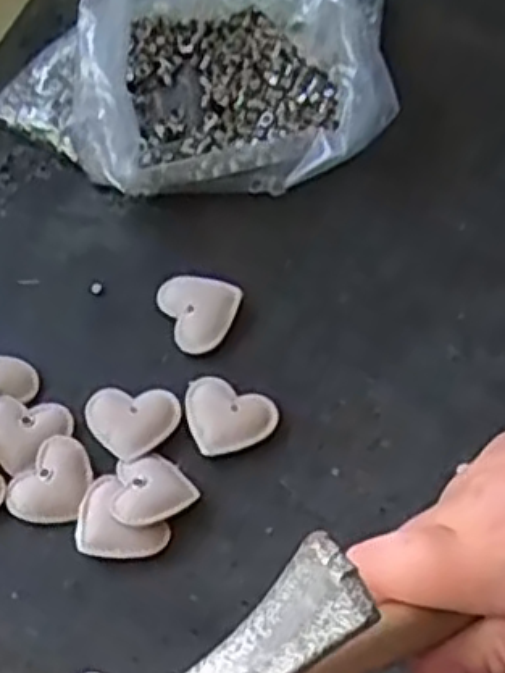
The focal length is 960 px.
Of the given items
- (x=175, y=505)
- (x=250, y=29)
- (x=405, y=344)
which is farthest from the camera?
(x=250, y=29)

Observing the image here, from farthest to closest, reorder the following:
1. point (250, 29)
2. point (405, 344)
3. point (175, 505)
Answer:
point (250, 29)
point (405, 344)
point (175, 505)

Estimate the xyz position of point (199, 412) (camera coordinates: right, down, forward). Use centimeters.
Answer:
(-2.0, 2.8, 35.3)

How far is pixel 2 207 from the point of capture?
403mm

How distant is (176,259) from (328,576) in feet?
0.72

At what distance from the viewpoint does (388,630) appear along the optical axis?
268 mm

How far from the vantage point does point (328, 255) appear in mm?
398

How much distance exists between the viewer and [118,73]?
40.3 cm

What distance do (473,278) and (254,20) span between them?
14.8cm

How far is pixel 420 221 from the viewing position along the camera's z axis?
0.41m

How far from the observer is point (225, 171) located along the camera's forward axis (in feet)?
1.32

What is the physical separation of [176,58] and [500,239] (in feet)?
0.52

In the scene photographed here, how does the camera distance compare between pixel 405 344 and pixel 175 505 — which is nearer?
pixel 175 505

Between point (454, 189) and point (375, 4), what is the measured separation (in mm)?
93

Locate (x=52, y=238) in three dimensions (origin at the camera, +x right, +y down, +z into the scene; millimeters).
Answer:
(-82, -39, 396)

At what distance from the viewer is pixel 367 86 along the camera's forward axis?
1.347ft

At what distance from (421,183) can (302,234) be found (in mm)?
56

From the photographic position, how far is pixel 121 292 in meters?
0.38

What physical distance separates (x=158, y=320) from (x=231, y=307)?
0.03 metres

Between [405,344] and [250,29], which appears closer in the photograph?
[405,344]

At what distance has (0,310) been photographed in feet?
1.24

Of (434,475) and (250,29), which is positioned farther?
(250,29)

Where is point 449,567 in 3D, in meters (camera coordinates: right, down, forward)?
(0.054, 0.064, 0.266)
